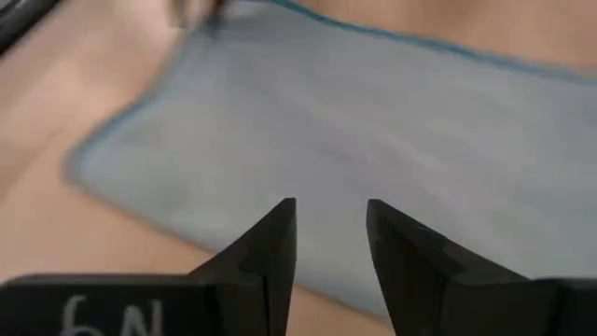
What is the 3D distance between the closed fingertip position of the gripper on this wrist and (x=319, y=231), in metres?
0.058

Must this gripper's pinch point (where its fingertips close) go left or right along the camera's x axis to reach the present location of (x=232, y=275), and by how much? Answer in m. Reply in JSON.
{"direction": "left", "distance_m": 0.023}

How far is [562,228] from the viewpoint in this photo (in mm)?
164

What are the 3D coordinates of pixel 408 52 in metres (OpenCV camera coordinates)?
(0.085, -0.090, 0.233)

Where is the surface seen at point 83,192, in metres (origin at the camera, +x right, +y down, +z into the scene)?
(-0.129, 0.014, 0.179)

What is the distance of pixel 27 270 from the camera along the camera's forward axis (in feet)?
0.519

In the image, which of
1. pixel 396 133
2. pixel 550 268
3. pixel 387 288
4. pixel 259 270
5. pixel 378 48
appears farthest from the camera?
pixel 378 48

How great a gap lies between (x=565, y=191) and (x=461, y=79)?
9.7cm

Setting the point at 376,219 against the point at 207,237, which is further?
the point at 207,237

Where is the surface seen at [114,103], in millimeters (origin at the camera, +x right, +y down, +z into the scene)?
(-131, -47, 213)

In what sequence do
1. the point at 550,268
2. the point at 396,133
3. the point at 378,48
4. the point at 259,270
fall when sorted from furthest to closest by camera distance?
the point at 378,48 → the point at 396,133 → the point at 550,268 → the point at 259,270

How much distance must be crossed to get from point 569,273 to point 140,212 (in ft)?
0.758

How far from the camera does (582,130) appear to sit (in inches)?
7.67

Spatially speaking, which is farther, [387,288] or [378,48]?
[378,48]

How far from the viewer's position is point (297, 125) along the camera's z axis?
20.0 cm

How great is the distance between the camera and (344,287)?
151mm

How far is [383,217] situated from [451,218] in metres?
0.099

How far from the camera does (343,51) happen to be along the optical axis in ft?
0.770

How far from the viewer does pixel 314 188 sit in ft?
0.585

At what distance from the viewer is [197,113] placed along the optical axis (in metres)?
0.207

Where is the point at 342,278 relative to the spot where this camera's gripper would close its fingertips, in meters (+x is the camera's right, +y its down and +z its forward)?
(0.012, 0.037, 0.044)

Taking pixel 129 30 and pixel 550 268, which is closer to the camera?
pixel 550 268

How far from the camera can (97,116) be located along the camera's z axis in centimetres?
20.8

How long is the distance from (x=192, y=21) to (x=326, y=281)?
9.28 inches

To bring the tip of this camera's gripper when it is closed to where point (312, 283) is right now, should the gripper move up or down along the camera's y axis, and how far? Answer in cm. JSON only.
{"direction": "down", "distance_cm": 3.9}

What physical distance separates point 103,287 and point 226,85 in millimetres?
202
